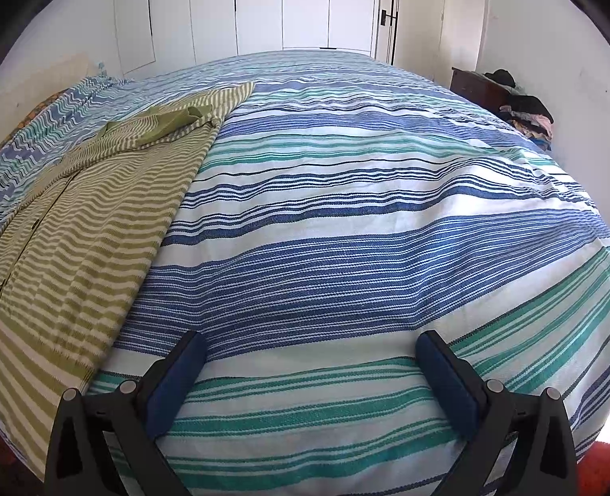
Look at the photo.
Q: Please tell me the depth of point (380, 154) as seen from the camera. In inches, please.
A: 7.3 inches.
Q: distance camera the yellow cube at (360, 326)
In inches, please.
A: No yellow cube visible.
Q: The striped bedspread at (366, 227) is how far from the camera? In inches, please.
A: 5.1 inches.
